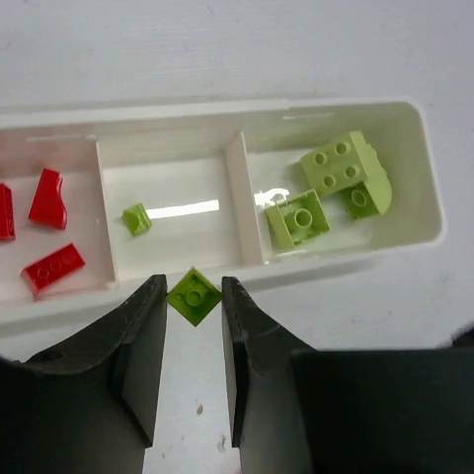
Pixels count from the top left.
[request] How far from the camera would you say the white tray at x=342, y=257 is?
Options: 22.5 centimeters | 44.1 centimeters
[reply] 22.5 centimeters
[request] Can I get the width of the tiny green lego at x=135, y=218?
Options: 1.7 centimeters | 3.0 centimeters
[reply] 1.7 centimeters
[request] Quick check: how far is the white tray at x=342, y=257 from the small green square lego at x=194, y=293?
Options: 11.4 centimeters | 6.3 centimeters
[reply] 11.4 centimeters
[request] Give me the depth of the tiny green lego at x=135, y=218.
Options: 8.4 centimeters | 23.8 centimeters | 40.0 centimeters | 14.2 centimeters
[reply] 23.8 centimeters
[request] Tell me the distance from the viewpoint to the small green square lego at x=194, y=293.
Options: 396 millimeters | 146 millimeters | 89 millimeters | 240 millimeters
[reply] 146 millimeters
